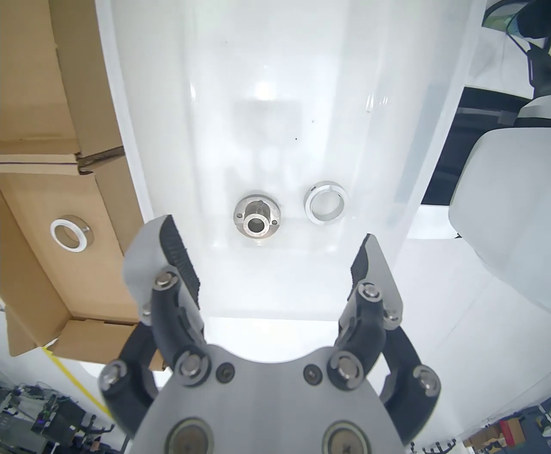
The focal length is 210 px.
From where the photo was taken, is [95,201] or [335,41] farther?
[95,201]

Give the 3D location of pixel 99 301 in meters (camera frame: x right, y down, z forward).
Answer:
(-0.286, 0.120, 0.333)

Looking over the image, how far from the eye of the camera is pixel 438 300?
4.077 feet

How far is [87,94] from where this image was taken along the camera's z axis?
5.97 inches

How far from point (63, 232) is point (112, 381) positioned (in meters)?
0.304

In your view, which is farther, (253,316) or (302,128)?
(253,316)

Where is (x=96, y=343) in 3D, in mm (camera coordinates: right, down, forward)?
(-293, 194, 331)

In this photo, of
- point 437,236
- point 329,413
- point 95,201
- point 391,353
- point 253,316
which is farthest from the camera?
point 437,236

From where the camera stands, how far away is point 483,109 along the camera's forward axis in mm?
235

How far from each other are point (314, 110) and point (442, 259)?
4.225 ft

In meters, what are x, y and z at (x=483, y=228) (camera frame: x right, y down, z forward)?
(0.245, -0.002, 0.219)

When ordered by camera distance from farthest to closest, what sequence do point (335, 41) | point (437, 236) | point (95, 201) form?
point (437, 236) > point (95, 201) > point (335, 41)

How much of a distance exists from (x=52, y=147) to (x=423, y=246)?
1322 millimetres

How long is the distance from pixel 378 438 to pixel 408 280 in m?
1.363

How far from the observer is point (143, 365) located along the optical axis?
2.81 inches

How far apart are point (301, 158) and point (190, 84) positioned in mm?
127

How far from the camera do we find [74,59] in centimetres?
13.5

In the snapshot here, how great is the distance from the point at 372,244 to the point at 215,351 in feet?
0.307

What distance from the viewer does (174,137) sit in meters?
0.208

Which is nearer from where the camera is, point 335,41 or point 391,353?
point 391,353

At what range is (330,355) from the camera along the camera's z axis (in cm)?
6.2

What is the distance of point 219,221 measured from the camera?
10.07 inches

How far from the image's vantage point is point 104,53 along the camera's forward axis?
6.38 inches
